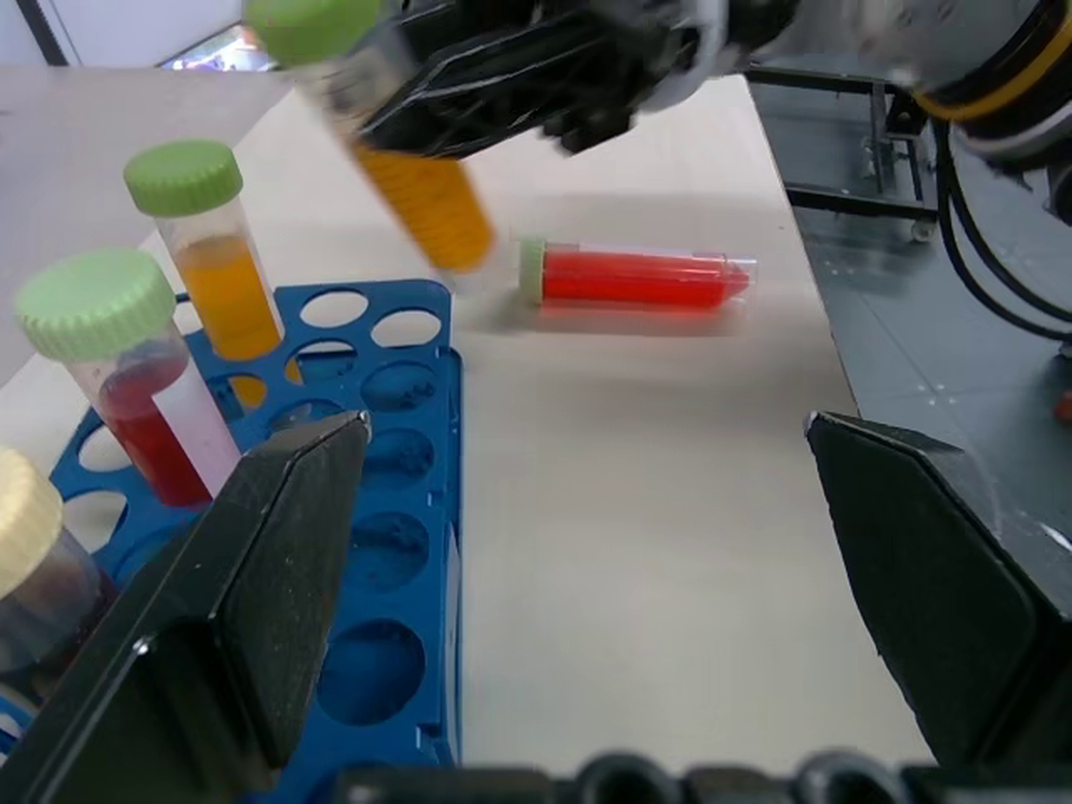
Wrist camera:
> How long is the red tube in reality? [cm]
approximately 11.3cm
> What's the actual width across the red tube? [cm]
approximately 2.8cm
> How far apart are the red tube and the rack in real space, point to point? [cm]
approximately 18.9cm
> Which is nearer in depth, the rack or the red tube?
the rack
